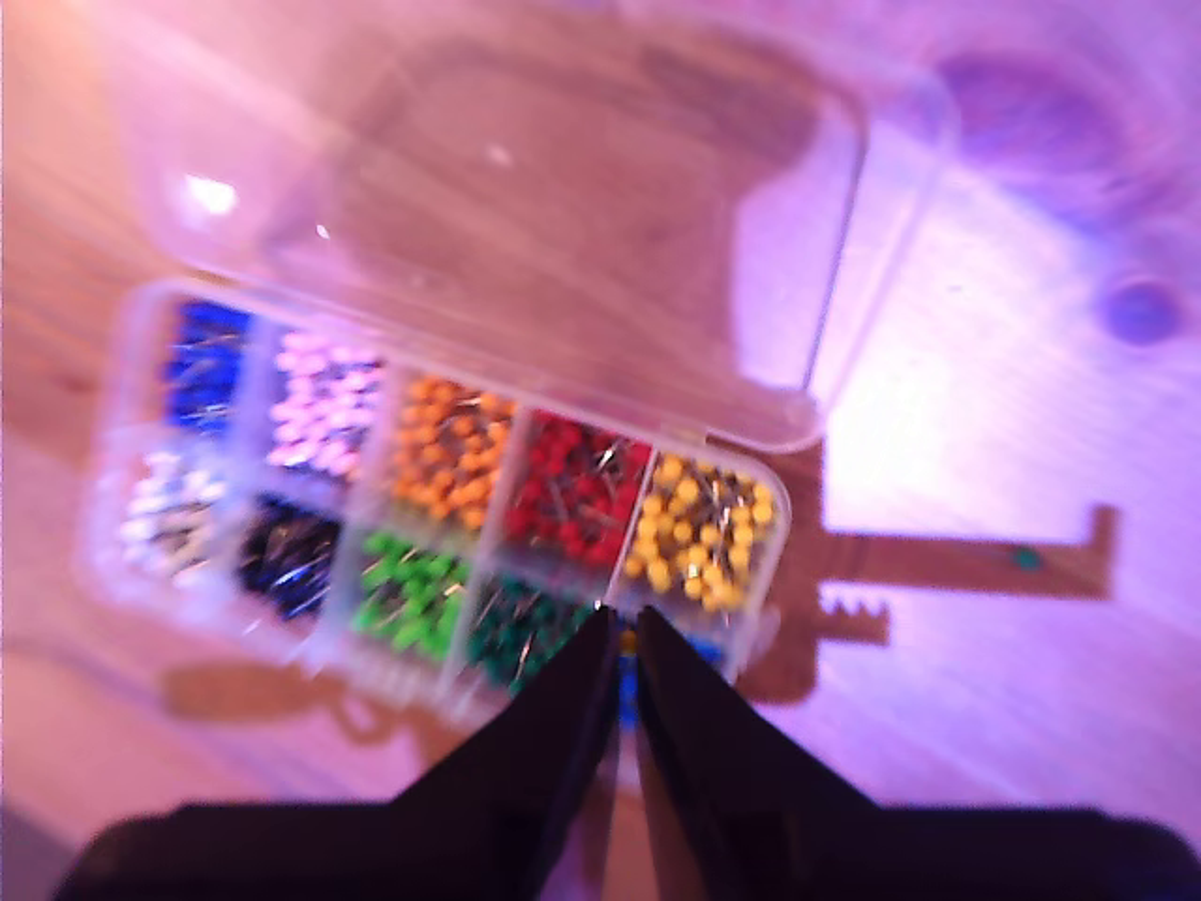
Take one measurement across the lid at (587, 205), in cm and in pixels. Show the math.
Real span ≈ 15.2 cm
Opposite edges: (130, 126), (893, 258)
Span in the image = √((893 - 130)² + (258 - 126)²) = 774 px
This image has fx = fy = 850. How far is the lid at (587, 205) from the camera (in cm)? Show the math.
Depth = focal length · real span / span in the image = 850 · 15.2 / 774 = 16.7 cm
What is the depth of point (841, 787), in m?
0.08
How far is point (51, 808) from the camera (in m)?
0.20
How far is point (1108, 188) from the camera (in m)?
0.15
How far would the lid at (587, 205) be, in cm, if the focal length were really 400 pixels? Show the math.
Depth = focal length · real span / span in the image = 400 · 15.2 / 774 = 7.9 cm
